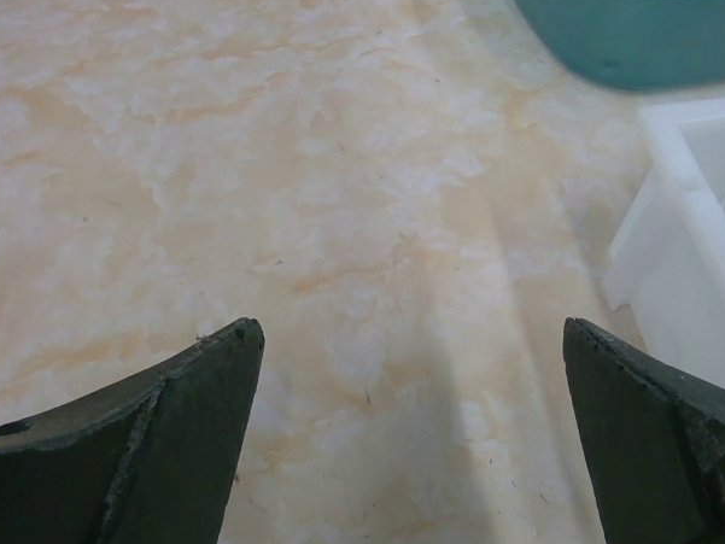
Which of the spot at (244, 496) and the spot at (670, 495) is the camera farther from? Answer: The spot at (244, 496) is the more distant one.
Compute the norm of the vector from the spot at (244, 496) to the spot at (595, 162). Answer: My estimate is 221mm.
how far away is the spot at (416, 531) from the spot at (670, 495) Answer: Close to 116mm.
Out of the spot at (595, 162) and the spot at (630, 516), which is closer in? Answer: That would be the spot at (630, 516).
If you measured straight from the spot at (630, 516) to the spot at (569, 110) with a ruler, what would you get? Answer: Straight line: 232mm.
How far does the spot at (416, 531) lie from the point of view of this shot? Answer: 181mm, roughly.
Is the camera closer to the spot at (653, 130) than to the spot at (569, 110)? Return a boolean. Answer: true
